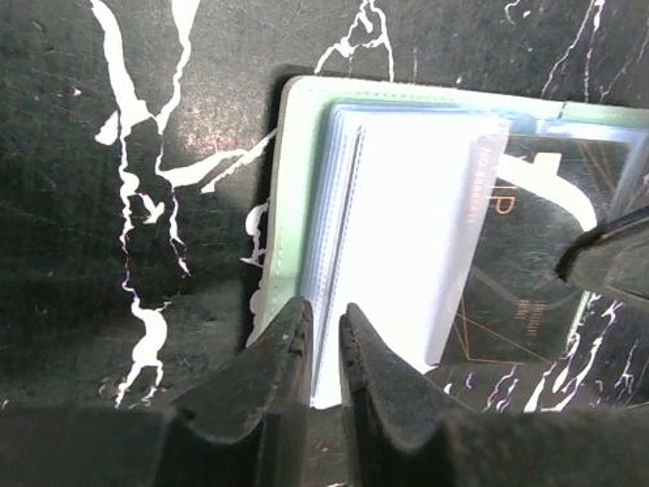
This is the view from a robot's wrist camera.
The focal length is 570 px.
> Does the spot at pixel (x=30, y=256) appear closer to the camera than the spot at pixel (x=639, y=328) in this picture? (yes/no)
yes
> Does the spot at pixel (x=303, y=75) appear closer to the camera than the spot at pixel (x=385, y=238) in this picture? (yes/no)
yes
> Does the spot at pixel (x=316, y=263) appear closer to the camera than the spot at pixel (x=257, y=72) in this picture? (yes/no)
no
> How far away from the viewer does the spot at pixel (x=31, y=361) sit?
approximately 14.2 cm
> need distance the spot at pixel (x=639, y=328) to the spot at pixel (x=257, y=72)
approximately 26.0 cm
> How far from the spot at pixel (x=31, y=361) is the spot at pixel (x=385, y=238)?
approximately 10.0 cm
